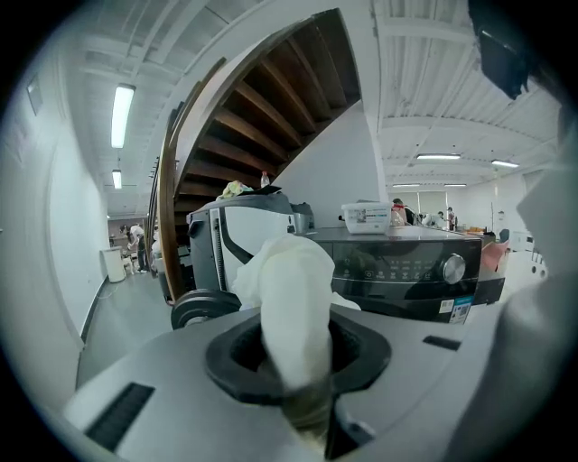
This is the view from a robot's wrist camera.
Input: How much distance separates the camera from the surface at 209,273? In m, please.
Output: About 0.686 meters
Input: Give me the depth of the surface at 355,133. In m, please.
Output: About 1.483 meters
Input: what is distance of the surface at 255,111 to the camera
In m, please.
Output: About 0.953 meters
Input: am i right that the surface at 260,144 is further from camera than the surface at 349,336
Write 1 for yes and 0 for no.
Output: 1
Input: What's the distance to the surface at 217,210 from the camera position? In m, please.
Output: About 0.649 meters
